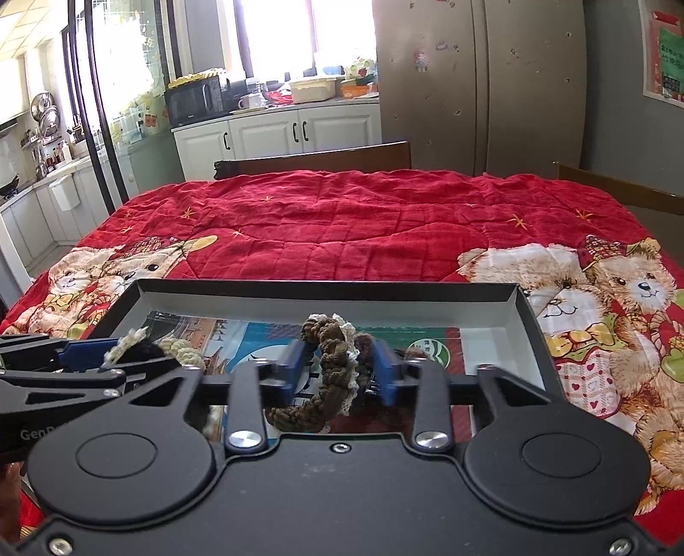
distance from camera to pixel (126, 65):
1.383 meters
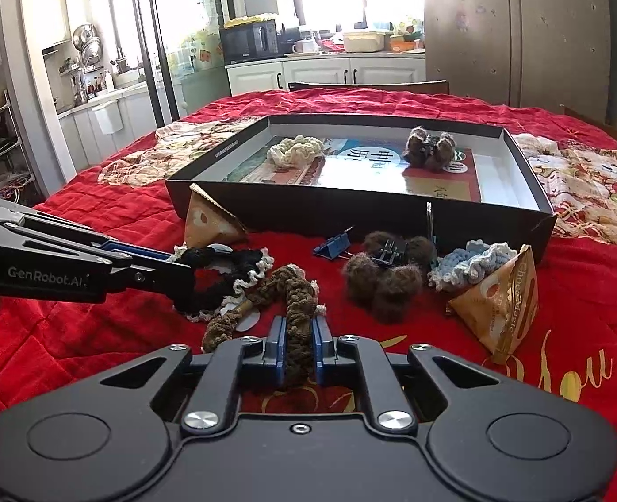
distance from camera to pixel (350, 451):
0.049 meters
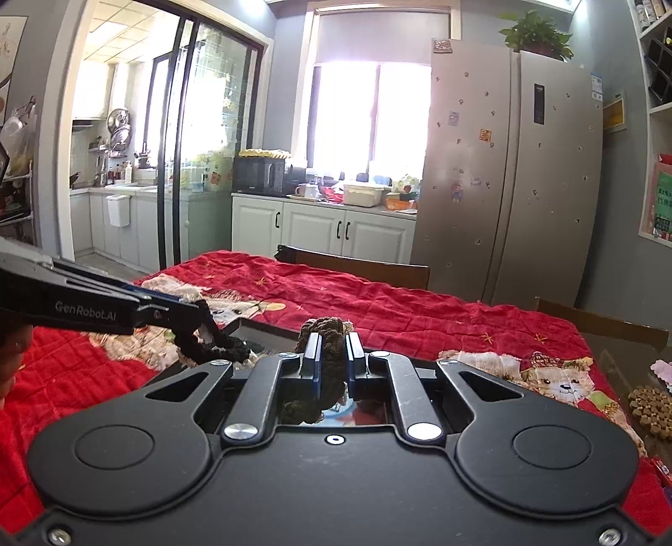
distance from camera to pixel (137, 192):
2.390 meters
